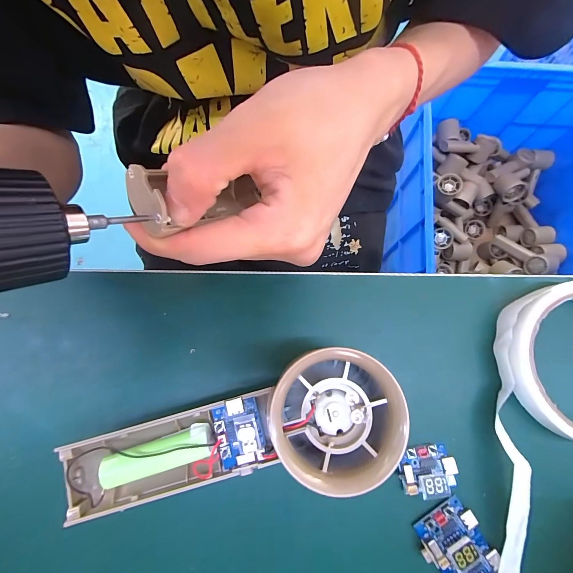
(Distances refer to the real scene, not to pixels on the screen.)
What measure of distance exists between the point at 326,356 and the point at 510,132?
3.280ft

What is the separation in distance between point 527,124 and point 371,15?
866 millimetres

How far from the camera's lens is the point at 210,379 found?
0.20m

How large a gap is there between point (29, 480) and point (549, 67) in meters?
1.00

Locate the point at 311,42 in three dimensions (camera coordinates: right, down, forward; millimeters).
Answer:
(16, -153, 192)

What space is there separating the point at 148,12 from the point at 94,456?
260 mm

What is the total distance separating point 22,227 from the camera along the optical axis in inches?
3.16

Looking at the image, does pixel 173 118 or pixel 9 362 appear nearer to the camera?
pixel 9 362

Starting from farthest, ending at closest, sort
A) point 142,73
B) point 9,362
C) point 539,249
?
1. point 539,249
2. point 142,73
3. point 9,362

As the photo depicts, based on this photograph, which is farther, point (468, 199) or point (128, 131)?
point (468, 199)

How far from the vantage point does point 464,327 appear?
19.1cm

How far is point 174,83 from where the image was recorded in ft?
0.77

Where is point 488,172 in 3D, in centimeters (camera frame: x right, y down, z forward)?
(54.2, -30.6, 82.1)

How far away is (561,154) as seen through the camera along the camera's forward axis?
2.654 feet

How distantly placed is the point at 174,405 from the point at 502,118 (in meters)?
0.99

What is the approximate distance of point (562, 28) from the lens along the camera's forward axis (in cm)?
20.7

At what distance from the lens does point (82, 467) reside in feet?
0.50

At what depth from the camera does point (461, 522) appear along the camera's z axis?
0.543 ft

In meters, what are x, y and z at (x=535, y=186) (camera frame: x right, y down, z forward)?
(0.701, -0.283, 0.863)

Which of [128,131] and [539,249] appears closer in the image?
[128,131]

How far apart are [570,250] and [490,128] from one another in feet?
1.24

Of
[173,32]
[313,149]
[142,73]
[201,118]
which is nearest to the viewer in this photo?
[313,149]

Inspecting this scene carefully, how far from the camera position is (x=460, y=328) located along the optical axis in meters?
0.19
